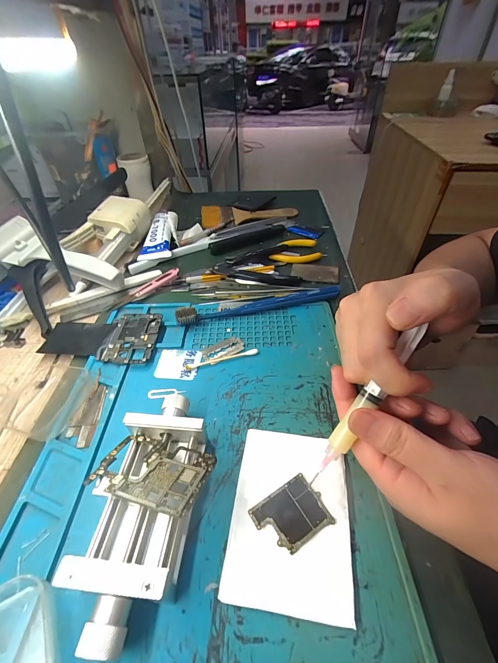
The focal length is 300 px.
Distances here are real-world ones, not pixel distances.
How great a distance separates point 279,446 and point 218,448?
47mm

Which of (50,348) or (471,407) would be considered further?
(471,407)

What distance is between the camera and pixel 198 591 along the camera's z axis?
168mm

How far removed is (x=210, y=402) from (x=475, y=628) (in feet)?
0.67

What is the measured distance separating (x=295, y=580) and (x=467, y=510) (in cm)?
9.8

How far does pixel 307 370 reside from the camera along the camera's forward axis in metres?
0.28

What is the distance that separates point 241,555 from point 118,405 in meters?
0.15

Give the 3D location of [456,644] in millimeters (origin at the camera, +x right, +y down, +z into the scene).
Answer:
(105, 158, 151)

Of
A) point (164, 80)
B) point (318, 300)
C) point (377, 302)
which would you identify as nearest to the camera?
point (377, 302)

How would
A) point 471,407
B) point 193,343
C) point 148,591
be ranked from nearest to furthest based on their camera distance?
point 148,591 → point 193,343 → point 471,407

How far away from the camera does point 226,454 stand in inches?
8.79

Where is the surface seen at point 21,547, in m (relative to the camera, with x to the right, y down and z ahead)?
(-0.140, 0.133, 0.185)

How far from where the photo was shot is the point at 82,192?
50.1 cm

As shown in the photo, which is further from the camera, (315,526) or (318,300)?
(318,300)

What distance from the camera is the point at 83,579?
149mm

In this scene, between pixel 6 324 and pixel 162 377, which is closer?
pixel 162 377

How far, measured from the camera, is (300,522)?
187 mm

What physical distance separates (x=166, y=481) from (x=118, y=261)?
35.5 cm

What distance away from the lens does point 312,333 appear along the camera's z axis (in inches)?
12.21

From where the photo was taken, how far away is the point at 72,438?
0.776 ft

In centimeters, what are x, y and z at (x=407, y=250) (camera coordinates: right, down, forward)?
(42.9, -21.9, 80.8)

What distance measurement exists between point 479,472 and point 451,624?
0.277ft

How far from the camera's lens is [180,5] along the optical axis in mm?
1790
